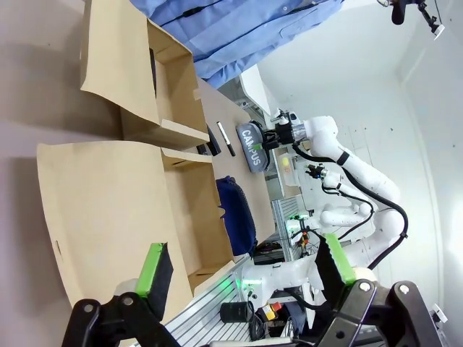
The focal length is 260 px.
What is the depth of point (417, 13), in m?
1.759
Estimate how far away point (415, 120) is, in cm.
275.7
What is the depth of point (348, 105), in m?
3.117
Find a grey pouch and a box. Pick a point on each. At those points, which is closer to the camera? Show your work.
Grey pouch: pixel (249, 134), depth ~ 106.1 cm
Box: pixel (118, 65), depth ~ 29.6 cm
Comparison: 29.6 < 106.1
Closer: box
